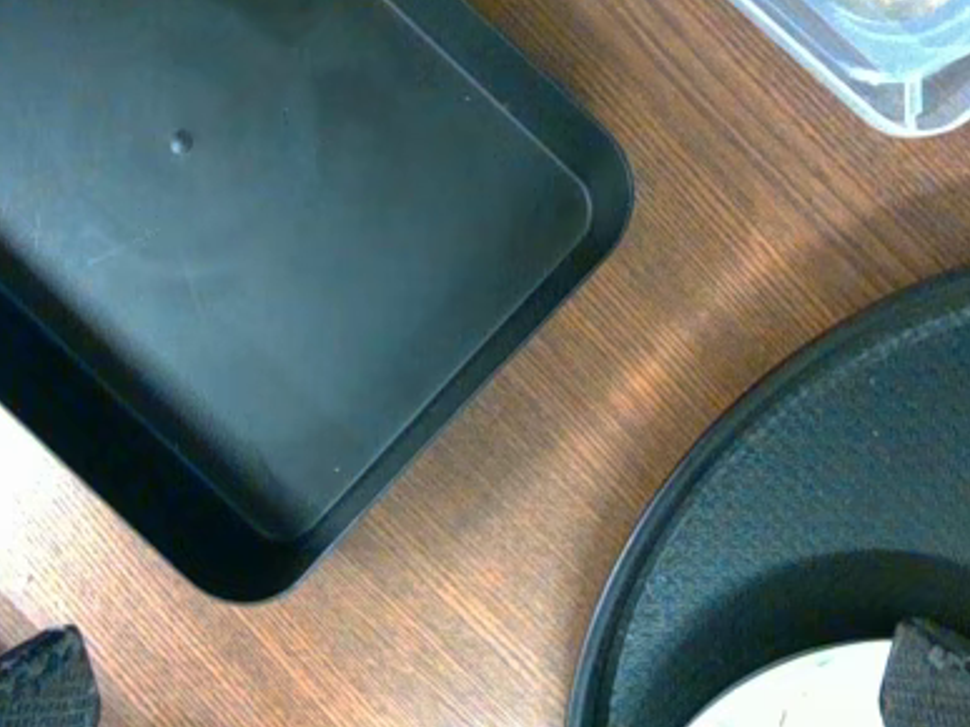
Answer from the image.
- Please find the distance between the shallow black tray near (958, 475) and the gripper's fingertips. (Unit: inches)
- 9.3 inches from the fingertips.
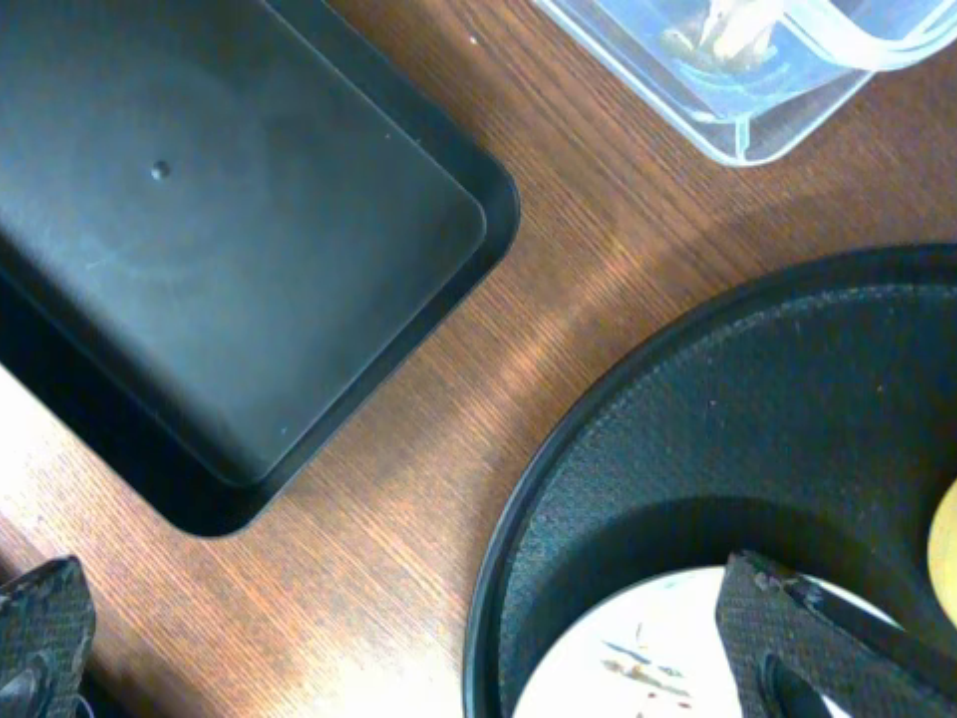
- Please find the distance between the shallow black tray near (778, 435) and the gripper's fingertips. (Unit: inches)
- 9.3 inches from the fingertips.
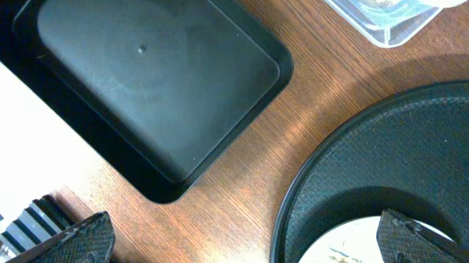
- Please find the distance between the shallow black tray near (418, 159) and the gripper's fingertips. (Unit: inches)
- 9.7 inches from the fingertips.
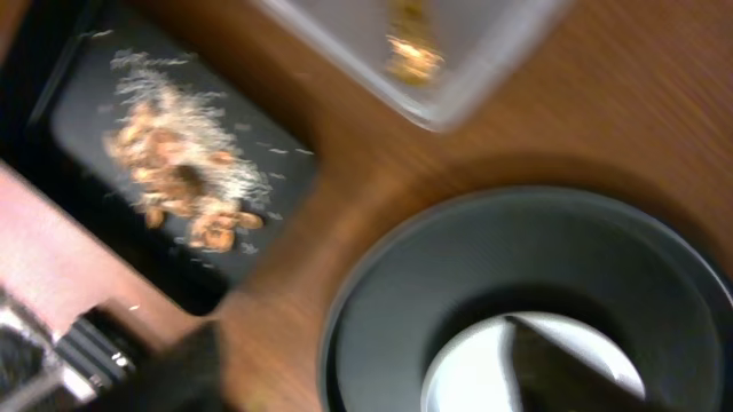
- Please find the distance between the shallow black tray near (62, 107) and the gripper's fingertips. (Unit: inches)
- 15.9 inches from the fingertips.
